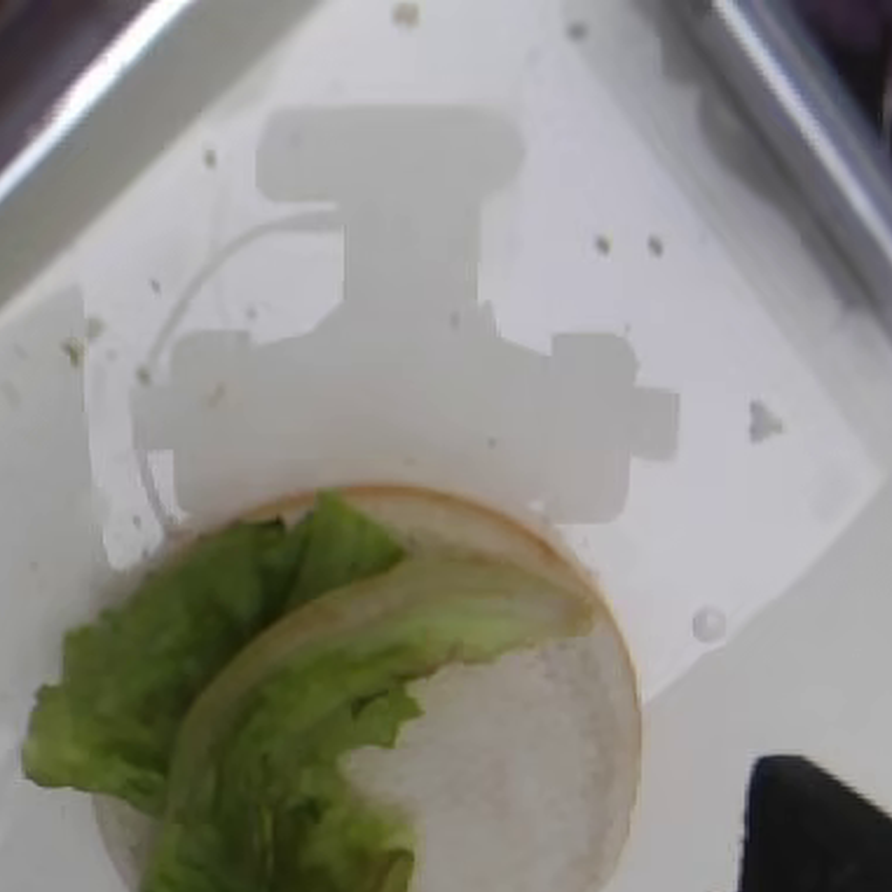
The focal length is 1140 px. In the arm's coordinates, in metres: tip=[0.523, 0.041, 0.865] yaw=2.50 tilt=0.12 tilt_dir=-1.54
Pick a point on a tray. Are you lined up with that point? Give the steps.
Tray: at (820, 680)
Going straight down, the gripper lands at: (380, 657)
Error right in the image ≈ 0.076 m
Error up in the image ≈ -0.017 m
Image right, in the arm's axes = (cos(yaw), sin(yaw)) = (cos(2.50), sin(2.50)) = (-0.801, 0.598)
Image up, in the arm's axes = (-sin(yaw), cos(yaw)) = (-0.598, -0.801)
Move = error right × image right + error up × image up = 0.076 × (-0.801, 0.598) + (-0.017) × (-0.598, -0.801) = (-0.051, 0.059) m
New position = tip + move = (0.523, 0.041) + (-0.051, 0.059) = (0.472, 0.100) m
Distance to move = √((-0.051)² + 0.059²) = 0.078 m
Lined up (within 0.02 m)? 0.078 ≥ 0.02, so no
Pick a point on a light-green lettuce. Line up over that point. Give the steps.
Light-green lettuce: at (270, 776)
Going straight down, the gripper lands at: (380, 657)
Error right in the image ≈ -0.016 m
Error up in the image ≈ -0.021 m
Image right, in the arm's axes = (cos(yaw), sin(yaw)) = (cos(2.50), sin(2.50)) = (-0.801, 0.598)
Image up, in the arm's axes = (-sin(yaw), cos(yaw)) = (-0.598, -0.801)
Move = error right × image right + error up × image up = -0.016 × (-0.801, 0.598) + (-0.021) × (-0.598, -0.801) = (0.025, 0.007) m
New position = tip + move = (0.523, 0.041) + (0.025, 0.007) = (0.548, 0.048) m
Distance to move = √(0.025² + 0.007²) = 0.026 m
Already lined up (within 0.02 m)? 0.026 ≥ 0.02, so no
